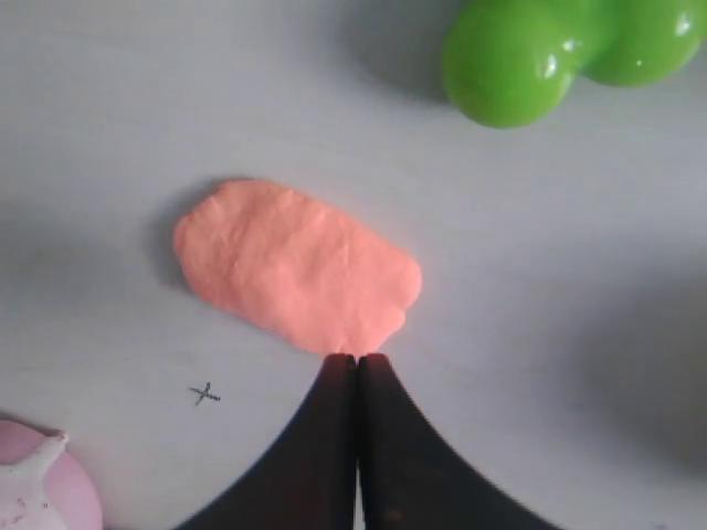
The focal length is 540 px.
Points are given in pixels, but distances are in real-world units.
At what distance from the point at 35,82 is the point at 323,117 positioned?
7.8cm

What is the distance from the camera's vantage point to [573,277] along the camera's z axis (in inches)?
6.17

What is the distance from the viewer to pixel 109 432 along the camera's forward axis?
17.6 cm

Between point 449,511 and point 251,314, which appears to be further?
point 251,314

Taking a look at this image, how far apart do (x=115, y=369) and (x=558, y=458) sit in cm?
14.0

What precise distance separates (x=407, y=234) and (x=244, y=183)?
4.7cm

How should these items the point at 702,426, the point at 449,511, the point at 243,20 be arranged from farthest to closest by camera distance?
1. the point at 702,426
2. the point at 243,20
3. the point at 449,511

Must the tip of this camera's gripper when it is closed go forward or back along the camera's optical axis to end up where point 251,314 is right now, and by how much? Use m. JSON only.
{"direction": "forward", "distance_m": 0.034}

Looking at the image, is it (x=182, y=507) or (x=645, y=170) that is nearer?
(x=645, y=170)

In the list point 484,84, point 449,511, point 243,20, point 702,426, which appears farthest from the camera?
point 702,426

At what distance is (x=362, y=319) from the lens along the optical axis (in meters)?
0.150

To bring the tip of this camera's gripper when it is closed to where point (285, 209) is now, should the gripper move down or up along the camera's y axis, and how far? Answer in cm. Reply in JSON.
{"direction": "up", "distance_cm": 4.3}

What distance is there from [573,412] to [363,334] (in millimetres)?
71

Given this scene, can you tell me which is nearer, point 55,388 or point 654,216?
point 654,216

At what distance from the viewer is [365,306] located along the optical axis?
0.149 m

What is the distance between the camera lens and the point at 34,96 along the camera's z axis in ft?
0.487

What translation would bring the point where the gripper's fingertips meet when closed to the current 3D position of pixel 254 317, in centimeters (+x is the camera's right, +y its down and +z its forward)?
(-2.9, -1.3, 3.4)

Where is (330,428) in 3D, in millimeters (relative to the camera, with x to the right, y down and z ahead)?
(-3, 29, 85)

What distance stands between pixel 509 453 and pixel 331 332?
72mm

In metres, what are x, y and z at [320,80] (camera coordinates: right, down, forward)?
(-0.008, -0.043, 0.144)

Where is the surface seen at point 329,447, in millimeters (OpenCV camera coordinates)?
(-3, 30, 80)

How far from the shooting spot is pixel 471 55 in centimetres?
11.9

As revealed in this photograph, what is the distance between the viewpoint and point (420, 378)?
167 millimetres

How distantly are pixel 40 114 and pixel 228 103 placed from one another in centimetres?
5.2

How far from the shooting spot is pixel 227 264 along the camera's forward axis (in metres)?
0.149

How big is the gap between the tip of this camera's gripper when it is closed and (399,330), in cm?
4.5

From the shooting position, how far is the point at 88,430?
176 mm
